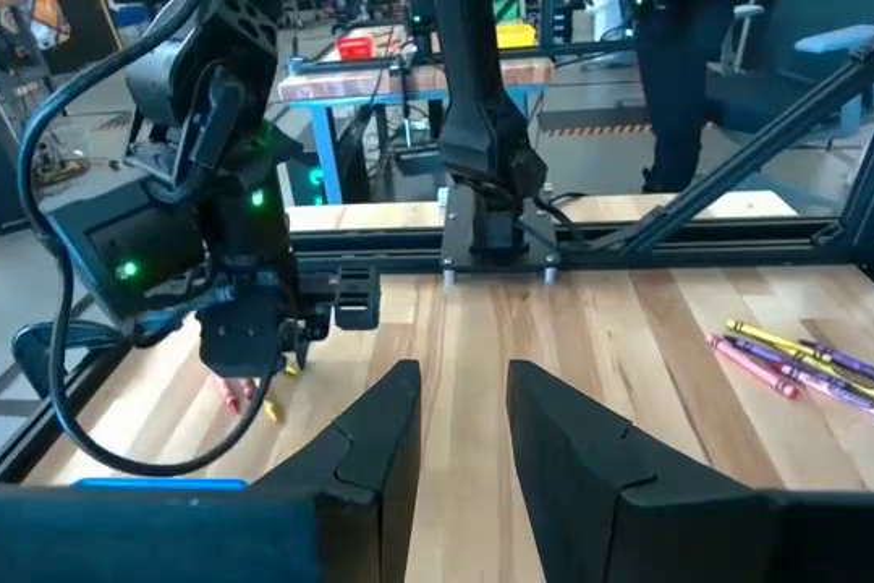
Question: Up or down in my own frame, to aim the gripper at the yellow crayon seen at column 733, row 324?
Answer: down

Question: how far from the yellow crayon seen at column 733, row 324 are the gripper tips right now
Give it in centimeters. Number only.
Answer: 44.3

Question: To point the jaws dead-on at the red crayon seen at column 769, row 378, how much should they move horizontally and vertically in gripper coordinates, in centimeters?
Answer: right by 26.2; down by 14.5

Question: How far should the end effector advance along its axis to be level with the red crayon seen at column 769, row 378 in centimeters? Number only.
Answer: 26.7

